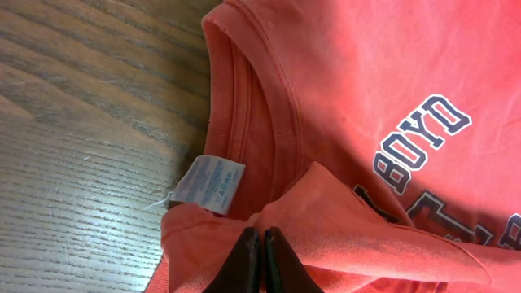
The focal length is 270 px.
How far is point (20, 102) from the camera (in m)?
0.129
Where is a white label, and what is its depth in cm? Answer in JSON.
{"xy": [205, 188], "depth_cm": 14.7}
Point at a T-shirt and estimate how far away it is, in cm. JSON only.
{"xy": [366, 86], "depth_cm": 17.4}
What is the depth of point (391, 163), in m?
0.192
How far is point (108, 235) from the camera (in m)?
0.150
